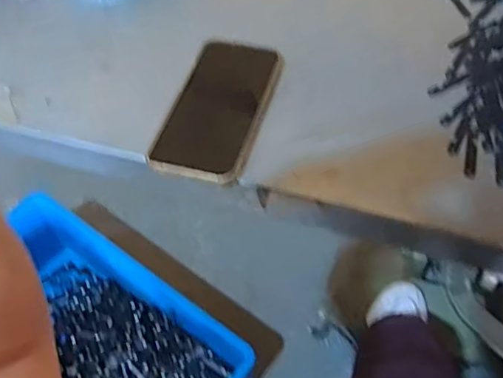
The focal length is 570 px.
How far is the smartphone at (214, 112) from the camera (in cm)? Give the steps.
Edge pixels: (244, 44), (189, 176)
Actual size across the line of sight ≈ 11.8 cm
Size in pixels = √((244 - 189)² + (176 - 44)²) = 143 px
Distance = focal length × actual size / size in pixels = 570 × 11.8 / 143 = 47.0 cm
